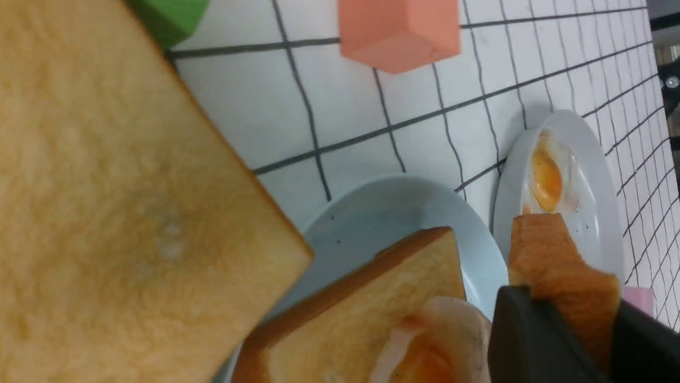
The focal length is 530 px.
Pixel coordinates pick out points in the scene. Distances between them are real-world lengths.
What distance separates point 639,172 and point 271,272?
55.4 cm

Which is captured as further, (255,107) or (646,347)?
(255,107)

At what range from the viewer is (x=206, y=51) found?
6.52 inches

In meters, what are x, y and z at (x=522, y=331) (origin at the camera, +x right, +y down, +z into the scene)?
(0.033, 0.026, 0.097)

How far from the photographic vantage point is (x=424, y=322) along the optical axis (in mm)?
190

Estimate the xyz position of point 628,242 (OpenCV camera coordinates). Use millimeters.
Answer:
(277, 49, 508)

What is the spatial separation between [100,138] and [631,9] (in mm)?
680

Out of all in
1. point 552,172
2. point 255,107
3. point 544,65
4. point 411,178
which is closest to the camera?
point 255,107

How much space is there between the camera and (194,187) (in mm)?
114

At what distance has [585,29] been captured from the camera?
0.48m

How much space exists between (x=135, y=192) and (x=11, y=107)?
25 mm

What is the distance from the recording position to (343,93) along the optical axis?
214mm

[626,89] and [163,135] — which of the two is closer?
[163,135]

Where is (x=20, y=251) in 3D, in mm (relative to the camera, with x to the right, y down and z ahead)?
(-53, 10, 89)

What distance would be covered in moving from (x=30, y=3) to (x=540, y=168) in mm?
302

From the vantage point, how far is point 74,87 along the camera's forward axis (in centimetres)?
9.8

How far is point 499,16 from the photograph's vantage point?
0.34 m

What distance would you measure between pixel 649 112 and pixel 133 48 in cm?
67.1

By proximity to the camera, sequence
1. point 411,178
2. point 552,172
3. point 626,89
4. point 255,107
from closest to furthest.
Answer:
point 255,107
point 411,178
point 552,172
point 626,89

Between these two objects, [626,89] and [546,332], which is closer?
[546,332]

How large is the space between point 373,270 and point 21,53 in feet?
0.42

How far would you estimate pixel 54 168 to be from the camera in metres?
0.09

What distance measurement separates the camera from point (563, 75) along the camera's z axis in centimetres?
42.0
